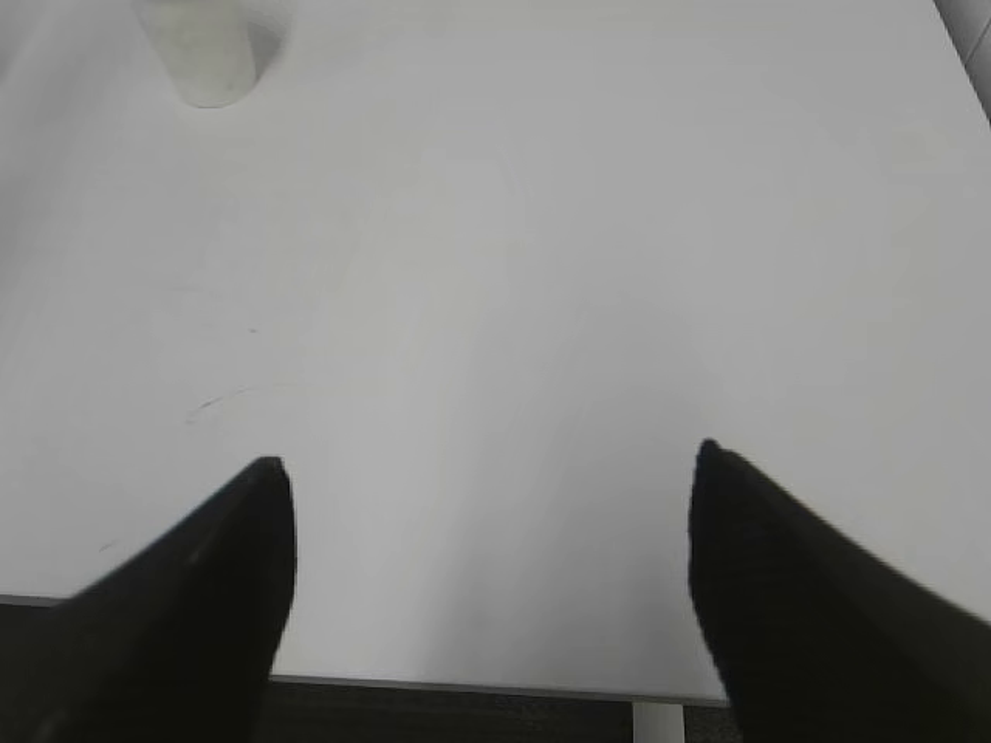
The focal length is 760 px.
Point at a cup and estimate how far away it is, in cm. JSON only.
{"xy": [203, 53], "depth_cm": 45.6}
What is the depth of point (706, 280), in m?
0.418
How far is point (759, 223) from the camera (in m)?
0.441
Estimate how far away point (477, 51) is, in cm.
53.3
